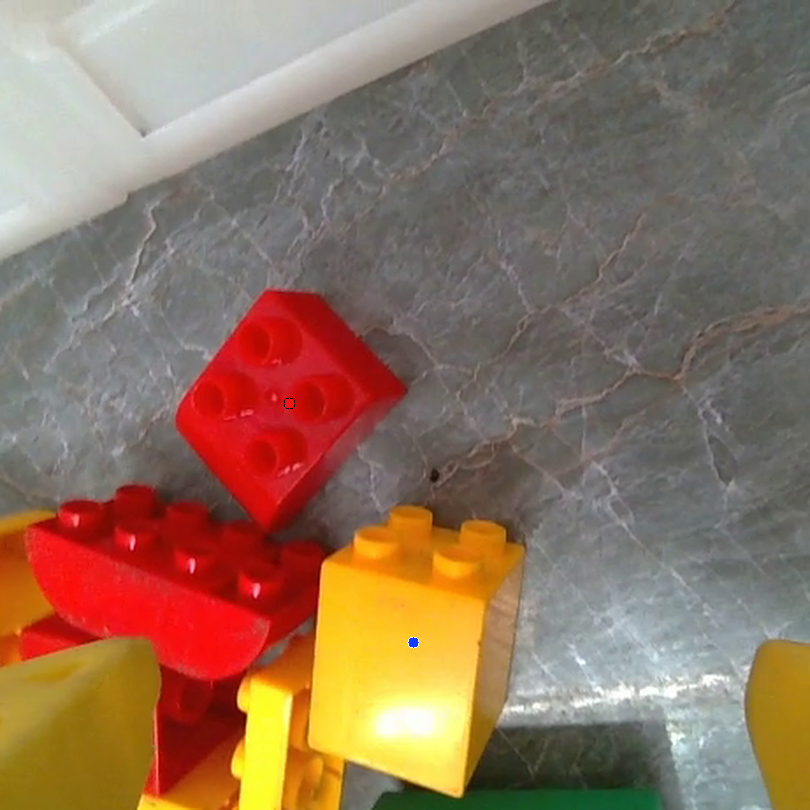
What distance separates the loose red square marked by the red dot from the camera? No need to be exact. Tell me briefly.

The depth is 5 inches.

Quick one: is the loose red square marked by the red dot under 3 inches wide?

yes

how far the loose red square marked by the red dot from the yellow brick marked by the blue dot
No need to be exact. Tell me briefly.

Approximately 2 inches.

